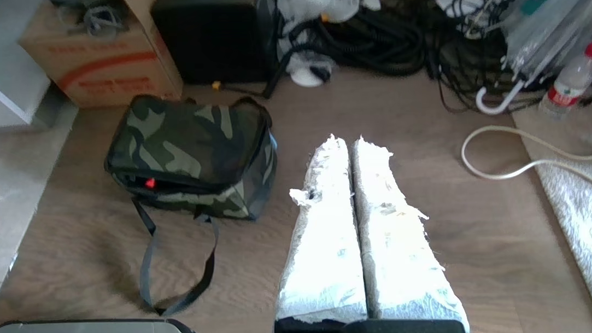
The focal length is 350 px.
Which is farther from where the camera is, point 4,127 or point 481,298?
point 4,127

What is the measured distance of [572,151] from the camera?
2.579 feet

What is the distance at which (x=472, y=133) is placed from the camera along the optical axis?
2.792ft

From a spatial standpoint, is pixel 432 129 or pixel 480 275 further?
pixel 432 129

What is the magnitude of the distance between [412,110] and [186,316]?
719 mm

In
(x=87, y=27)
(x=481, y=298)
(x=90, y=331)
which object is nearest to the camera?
(x=90, y=331)

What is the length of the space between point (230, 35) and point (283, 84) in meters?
0.201

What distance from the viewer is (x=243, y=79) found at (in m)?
1.029

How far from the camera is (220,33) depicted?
898 millimetres

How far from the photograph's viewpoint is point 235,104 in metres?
0.991

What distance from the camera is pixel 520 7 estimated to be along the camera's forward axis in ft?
2.461

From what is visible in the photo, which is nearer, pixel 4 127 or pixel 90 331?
pixel 90 331

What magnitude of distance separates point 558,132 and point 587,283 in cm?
36.4

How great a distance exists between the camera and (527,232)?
70.5 centimetres

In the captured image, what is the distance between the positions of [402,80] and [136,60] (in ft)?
2.295

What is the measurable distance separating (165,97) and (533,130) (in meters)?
0.968

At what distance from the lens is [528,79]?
770 mm

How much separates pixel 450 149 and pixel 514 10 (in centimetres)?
33.4

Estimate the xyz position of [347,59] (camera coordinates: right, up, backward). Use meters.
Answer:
(0.147, 0.305, -1.010)

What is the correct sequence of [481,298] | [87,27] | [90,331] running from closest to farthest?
1. [90,331]
2. [481,298]
3. [87,27]

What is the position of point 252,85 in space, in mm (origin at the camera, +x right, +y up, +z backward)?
(-122, 231, -1031)

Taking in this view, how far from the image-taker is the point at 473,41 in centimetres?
99.0

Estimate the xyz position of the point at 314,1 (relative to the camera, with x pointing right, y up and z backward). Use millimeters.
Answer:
(51, 457, -991)
